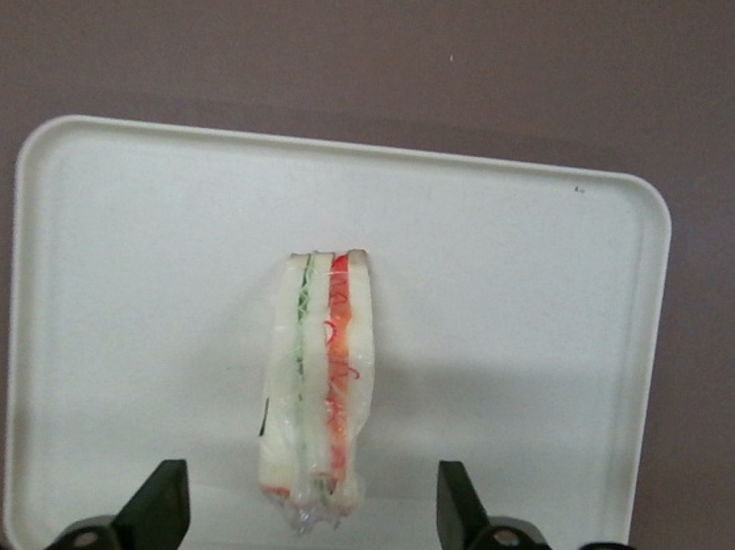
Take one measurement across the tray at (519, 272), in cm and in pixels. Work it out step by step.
Actual span: about 37.5 cm
Opposite edges: (11, 334), (645, 401)
Span in the image = sqrt((645 - 11)^2 + (401 - 334)^2) = 638 px
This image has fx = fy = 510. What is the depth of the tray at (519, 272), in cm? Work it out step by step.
Distance = focal length * actual span / span in the image = 510 * 37.5 / 638 = 30.0 cm
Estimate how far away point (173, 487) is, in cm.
14.0
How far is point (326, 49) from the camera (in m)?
0.288
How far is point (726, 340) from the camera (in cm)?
31.4
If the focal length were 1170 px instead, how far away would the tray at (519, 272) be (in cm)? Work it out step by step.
Distance = focal length * actual span / span in the image = 1170 * 37.5 / 638 = 68.8 cm
